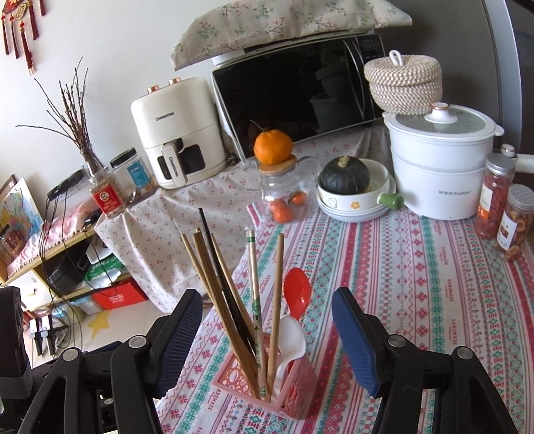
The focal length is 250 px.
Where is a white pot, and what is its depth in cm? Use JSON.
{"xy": [433, 193], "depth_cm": 37.2}
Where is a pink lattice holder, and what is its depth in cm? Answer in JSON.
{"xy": [295, 397], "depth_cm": 21.2}
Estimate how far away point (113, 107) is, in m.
0.733
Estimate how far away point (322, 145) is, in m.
0.662
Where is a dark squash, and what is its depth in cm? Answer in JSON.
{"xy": [345, 175], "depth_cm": 45.5}
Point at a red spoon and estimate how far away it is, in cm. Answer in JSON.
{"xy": [297, 289], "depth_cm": 21.9}
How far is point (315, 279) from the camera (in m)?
0.404
